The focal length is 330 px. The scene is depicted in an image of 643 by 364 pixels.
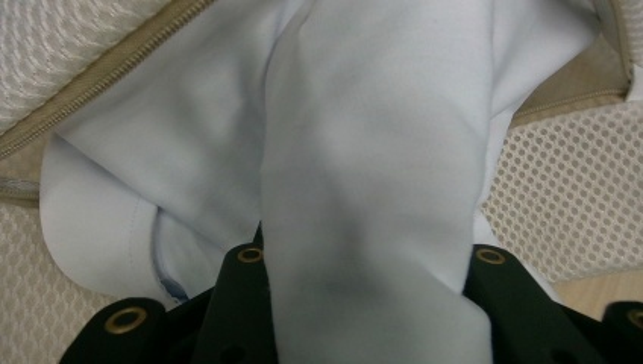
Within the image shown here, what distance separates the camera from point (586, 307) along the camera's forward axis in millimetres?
152

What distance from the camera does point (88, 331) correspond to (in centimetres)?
5.8

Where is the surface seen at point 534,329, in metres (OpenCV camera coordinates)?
(0.037, 0.026, 0.056)

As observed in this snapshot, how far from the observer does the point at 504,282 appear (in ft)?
0.225

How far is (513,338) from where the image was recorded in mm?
54

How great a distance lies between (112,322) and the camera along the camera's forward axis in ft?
0.199

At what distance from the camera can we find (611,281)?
15.8 cm

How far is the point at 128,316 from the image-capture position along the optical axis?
6.2 cm

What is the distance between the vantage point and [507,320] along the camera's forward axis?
0.058m

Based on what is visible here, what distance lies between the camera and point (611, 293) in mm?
156
